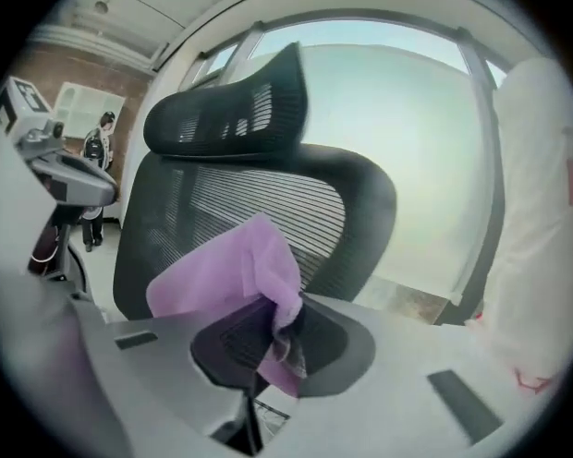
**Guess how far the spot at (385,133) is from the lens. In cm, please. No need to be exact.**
43 centimeters.

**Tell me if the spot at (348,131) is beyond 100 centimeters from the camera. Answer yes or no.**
No.

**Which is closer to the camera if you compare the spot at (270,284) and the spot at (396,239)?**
The spot at (270,284).

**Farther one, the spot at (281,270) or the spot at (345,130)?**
The spot at (345,130).

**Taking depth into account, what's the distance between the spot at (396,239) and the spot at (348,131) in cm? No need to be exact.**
49 centimeters.

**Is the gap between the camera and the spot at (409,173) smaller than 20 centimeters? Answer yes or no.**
No.

